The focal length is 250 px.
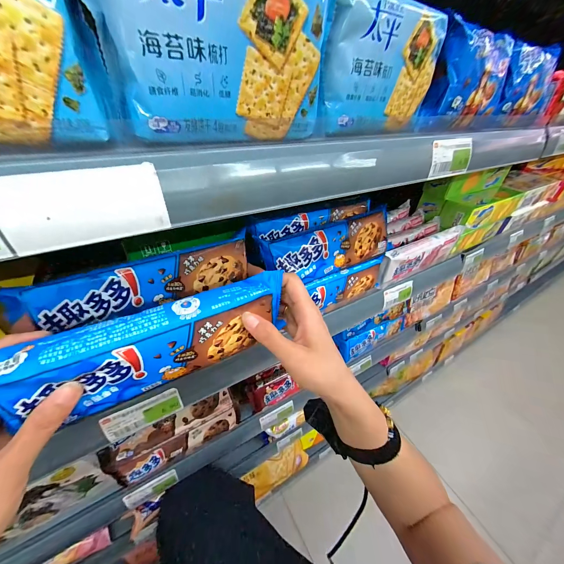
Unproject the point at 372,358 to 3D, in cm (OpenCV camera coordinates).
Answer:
(23.2, 19.8, 63.8)

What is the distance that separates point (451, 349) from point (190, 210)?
1.328m

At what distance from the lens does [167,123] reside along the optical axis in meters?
0.151

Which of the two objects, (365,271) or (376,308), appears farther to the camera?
(376,308)

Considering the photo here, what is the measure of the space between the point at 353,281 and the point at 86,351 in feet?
1.071

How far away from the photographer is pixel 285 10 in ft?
0.480

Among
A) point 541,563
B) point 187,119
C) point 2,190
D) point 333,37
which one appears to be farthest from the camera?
point 541,563

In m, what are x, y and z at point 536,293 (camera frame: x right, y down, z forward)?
(1.639, 0.077, 1.592)

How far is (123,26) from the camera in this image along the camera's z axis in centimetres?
12.3

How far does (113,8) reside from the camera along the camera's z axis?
0.394 feet

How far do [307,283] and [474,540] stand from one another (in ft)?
1.009

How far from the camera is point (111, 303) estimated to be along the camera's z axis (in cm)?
23.5

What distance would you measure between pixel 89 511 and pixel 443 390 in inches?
70.74

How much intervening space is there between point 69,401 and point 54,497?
299 mm

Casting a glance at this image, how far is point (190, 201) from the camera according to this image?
172 mm

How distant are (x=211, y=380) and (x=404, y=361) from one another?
2.595 ft

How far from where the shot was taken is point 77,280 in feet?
0.722

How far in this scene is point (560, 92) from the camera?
0.389m

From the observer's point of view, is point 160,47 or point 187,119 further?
point 187,119

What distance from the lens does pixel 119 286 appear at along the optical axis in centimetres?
23.3

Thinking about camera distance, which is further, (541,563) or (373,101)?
(541,563)

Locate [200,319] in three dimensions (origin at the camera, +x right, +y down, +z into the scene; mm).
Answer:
(-67, 31, 205)

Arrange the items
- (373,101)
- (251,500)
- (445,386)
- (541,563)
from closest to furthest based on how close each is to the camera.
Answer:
1. (373,101)
2. (251,500)
3. (541,563)
4. (445,386)
